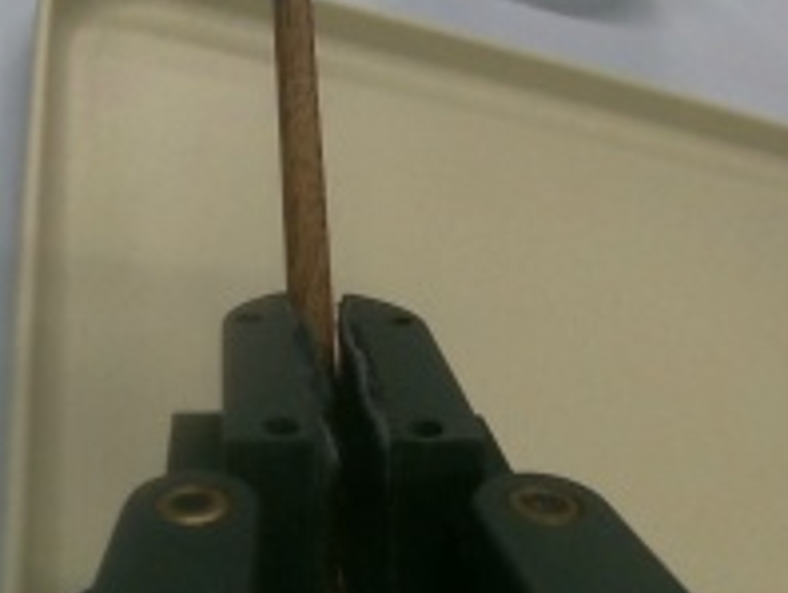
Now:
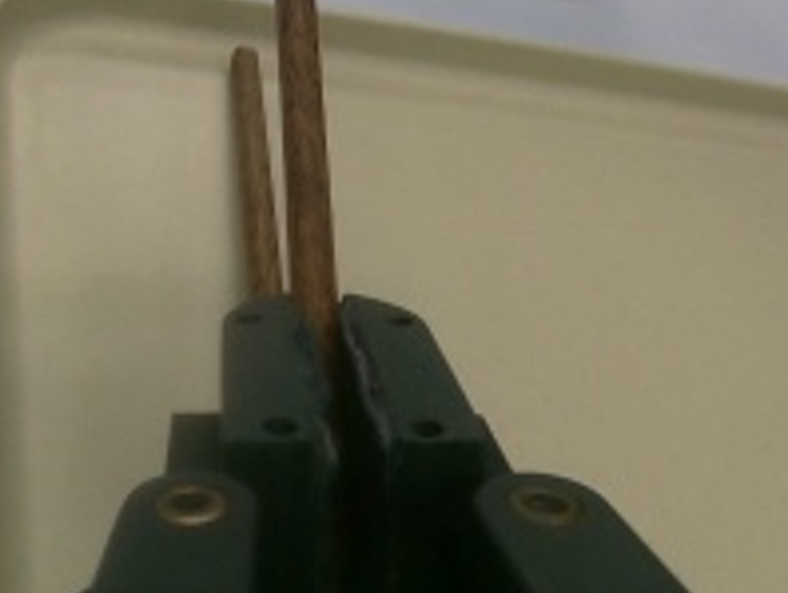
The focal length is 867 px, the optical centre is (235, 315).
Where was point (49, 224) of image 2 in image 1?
[103, 198]
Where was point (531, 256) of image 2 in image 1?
[558, 274]
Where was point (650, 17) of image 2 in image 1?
[686, 51]
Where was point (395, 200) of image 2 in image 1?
[433, 207]
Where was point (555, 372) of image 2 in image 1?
[574, 388]
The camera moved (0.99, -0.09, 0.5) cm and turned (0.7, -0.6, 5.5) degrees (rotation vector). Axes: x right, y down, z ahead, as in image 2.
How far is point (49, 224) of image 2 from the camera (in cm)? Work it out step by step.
Same point in image 1: (103, 198)
Lens distortion: small
With the camera's turn undone = (103, 198) rotated by (-0.7, 0.6, -5.5) degrees = (102, 222)
Shift in x = 102 - 49 = 53 px
Pixels from centre = 102 - 235 = -133 px
Depth = (focal length × move right - pixels from centre × move ahead) / shift = (867 × 0.99 - (-133) × 0.5) / 53 = (858.33 - (-66.5)) / 53 = 924.83 / 53 = 17.4 cm
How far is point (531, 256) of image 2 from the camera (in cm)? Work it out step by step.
Same point in image 1: (558, 274)
Lens distortion: small
With the camera's turn undone = (558, 274) rotated by (-0.7, 0.6, -5.5) degrees = (563, 253)
Shift in x = 563 - 531 = 32 px
Pixels from centre = 563 - 235 = 328 px
Depth = (focal length × move right - pixels from centre × move ahead) / shift = (867 × 0.99 - 328 × 0.5) / 32 = (858.33 - 164) / 32 = 694.33 / 32 = 21.7 cm
